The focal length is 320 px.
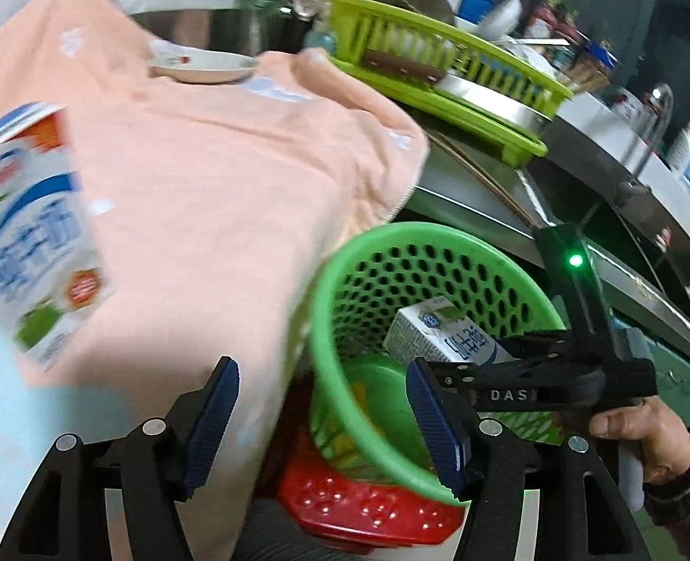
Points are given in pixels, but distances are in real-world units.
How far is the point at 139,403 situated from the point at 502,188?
17.28 inches

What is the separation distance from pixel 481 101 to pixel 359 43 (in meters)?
0.20

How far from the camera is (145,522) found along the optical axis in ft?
0.13

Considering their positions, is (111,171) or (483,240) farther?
(483,240)

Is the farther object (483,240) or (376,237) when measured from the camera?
(483,240)

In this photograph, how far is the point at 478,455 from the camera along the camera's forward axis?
7.1cm

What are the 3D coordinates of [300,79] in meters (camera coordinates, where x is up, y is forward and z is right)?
(0.337, 0.464, -0.069)

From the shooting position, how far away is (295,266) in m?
0.20

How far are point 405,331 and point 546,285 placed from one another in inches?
10.82

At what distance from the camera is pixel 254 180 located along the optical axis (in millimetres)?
240

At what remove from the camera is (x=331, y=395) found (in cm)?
18.6

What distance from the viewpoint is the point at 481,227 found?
1.112ft

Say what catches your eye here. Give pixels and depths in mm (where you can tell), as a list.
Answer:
- steel counter (472, 199): 344 mm
- yellow wrapper (362, 398)
- peach towel (216, 162): 244 mm
- green basket (347, 278)

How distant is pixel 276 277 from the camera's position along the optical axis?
0.19m

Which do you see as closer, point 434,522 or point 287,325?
point 287,325

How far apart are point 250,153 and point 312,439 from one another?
0.34 m

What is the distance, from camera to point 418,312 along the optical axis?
10.10 inches

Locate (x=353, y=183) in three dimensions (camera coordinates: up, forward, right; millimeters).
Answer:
(94, 303, 9)
